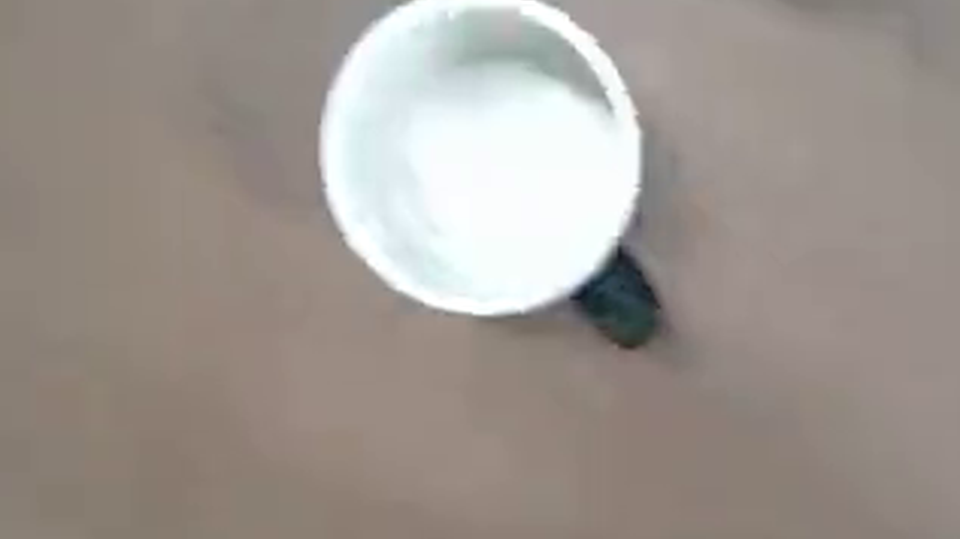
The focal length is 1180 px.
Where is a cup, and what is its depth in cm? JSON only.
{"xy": [483, 128], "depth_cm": 42.9}
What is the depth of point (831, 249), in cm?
41.6
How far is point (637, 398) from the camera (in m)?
0.439
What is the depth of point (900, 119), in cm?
40.4
